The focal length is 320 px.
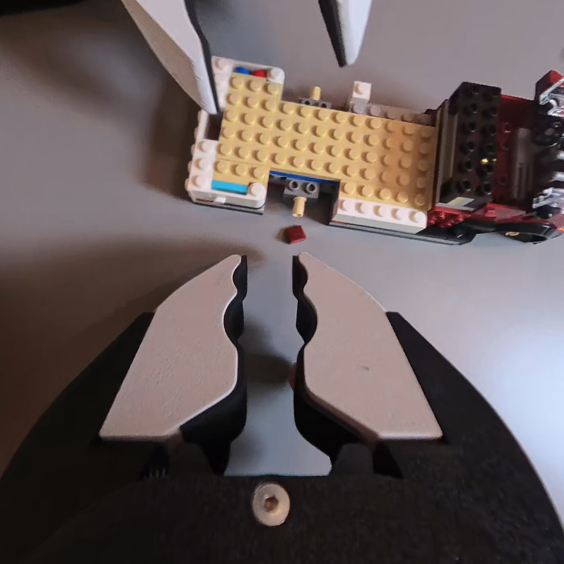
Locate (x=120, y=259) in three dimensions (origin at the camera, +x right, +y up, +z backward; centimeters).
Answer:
(-7.7, 1.1, -15.1)

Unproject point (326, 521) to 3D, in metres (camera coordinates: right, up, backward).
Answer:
(0.007, -0.036, -0.048)

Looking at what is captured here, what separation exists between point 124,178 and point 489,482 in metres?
0.172

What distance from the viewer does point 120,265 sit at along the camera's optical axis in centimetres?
15.0

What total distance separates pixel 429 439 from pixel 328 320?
3.8cm

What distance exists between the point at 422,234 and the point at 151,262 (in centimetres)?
13.0

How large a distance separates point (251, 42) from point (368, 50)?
0.062m

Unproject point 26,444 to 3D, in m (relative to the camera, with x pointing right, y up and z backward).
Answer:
(-0.049, -0.031, -0.060)

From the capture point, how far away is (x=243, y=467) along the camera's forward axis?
0.480 ft

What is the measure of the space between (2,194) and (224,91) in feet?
0.382

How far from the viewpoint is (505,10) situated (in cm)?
18.1

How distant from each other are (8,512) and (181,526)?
0.030 meters

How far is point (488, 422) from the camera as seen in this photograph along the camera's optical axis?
67mm

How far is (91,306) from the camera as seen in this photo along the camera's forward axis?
147 millimetres

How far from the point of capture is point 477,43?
0.177 metres

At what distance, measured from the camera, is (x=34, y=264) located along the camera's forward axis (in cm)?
14.7

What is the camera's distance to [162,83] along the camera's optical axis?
161 millimetres

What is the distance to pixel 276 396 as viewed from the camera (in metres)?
0.151
